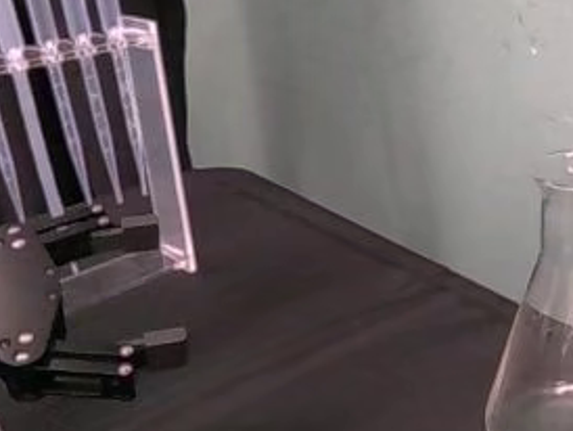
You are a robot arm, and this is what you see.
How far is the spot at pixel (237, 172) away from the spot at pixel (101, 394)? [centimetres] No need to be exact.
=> Approximately 48cm.
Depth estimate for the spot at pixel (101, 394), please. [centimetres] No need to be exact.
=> Approximately 36cm.
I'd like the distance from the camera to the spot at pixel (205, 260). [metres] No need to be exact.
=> Approximately 0.66m.
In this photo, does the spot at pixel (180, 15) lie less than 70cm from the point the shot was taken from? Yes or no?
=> No.
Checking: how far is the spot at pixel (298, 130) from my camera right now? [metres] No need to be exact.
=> Approximately 1.27m.
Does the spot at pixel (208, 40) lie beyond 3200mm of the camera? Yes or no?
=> No.
